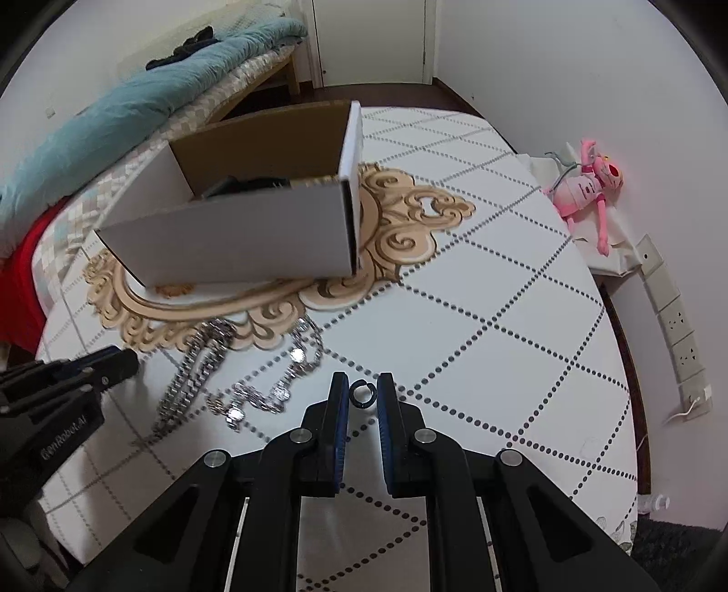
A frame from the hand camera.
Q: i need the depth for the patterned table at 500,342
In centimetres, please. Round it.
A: Around 14 cm.
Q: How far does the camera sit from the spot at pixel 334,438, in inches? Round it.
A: It's about 3 in away.
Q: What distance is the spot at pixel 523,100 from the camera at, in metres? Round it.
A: Roughly 0.72 m from the viewpoint.
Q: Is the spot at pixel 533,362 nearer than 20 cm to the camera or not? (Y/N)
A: Y
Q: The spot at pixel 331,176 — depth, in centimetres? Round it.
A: Roughly 22 cm from the viewpoint.
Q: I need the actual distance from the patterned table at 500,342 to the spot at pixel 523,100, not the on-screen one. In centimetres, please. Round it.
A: Around 115 cm.
